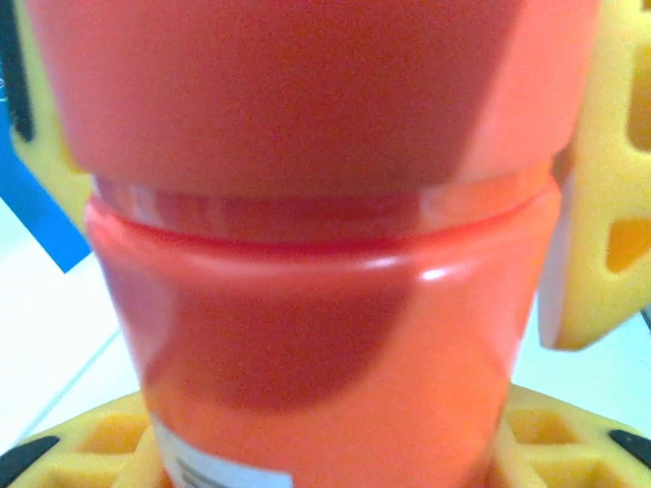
viewer distance to the spot at (479,461) (cm) = 6.2
the spot at (3,219) distance to camera (cm) = 55.1
the spot at (430,243) depth value (cm) = 4.3
nearer to lens (the spot at (59,390) / the spot at (142,440)) = spot at (142,440)
the spot at (72,384) distance from viewpoint (cm) = 58.5
the spot at (0,348) observed depth (cm) = 52.3
